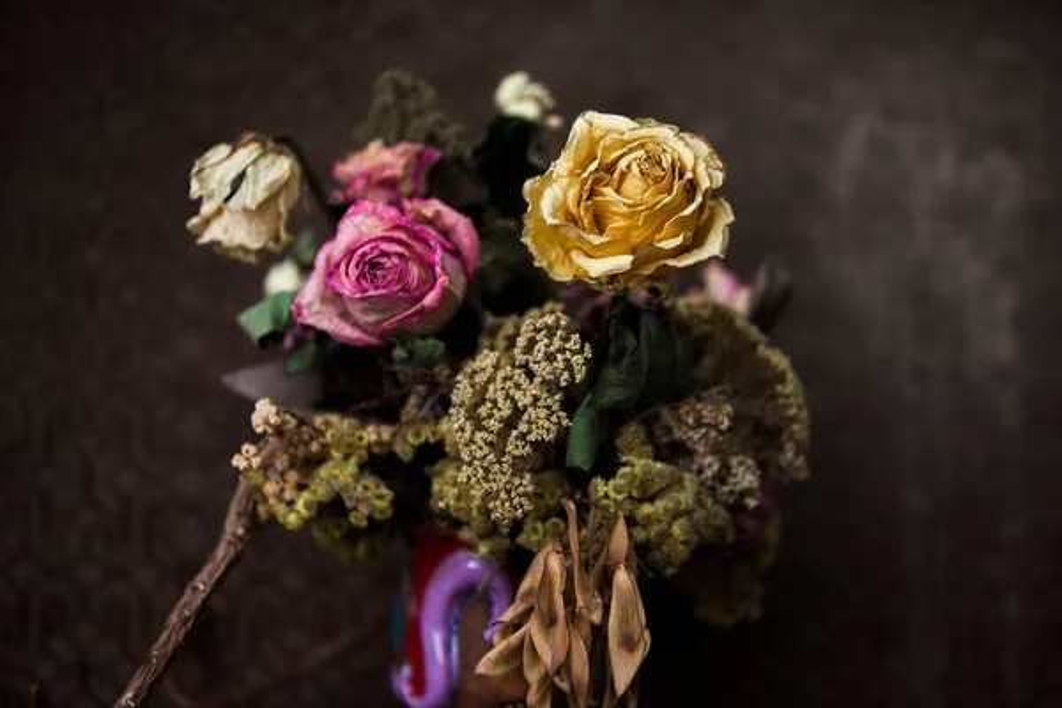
- Find the distance between the pink rose near (390,273) and the camera. Round it.
- 0.45 meters
- Range to the green leaf near (623,379)? Round it.
- 0.46 meters
- What's the depth to the yellowish green blossom cluster near (514,413)? Round it.
- 0.44 meters
